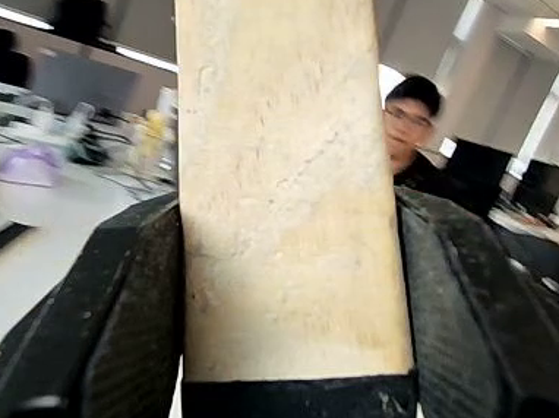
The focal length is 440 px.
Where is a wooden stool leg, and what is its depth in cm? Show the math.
Location: (280, 10)
Endpoints: (178, 149), (382, 138)
Size in pixels = sqrt((382 - 178)^2 + (149 - 138)^2) = 204 px
Real size: about 3.8 cm
Distance = focal length * real size / size in pixels = 440 * 3.8 / 204 = 8.2 cm
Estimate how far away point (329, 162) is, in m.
0.081
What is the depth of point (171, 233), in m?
0.077
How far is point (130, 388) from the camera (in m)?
0.060
